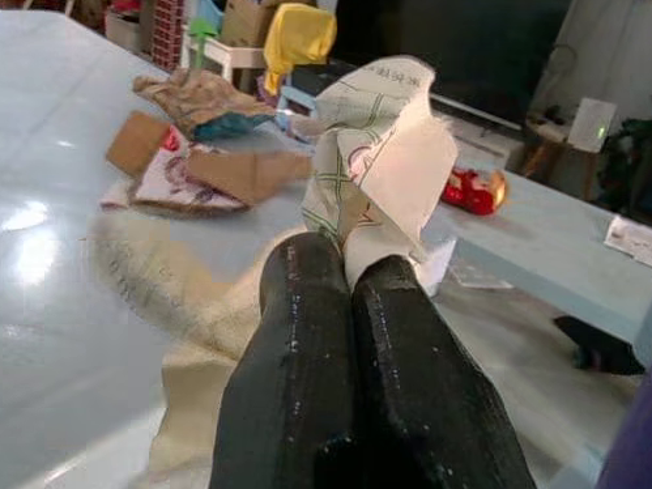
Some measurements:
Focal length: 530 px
Input: what is distance of pixel (28, 421) to the camera
Output: Looks like 0.225 m.
Input: What distance is pixel (510, 433) from the camera at?
Output: It's about 0.065 m away.
Input: depth from camera for pixel (80, 379)
Output: Somewhere near 0.249 m.
Input: Which one is more distant from the lens: pixel (413, 137) or pixel (490, 236)?
Output: Farther: pixel (490, 236)
Input: Looking at this photo, what's the depth of pixel (431, 194)?
Output: It's 0.109 m away.
Input: Let me know whether pixel (374, 139) is farther from the camera than 0.05 m. Return a boolean.
Output: true
Input: I want to know how far pixel (80, 379) is from pixel (510, 433).
Output: The distance is about 0.234 m.
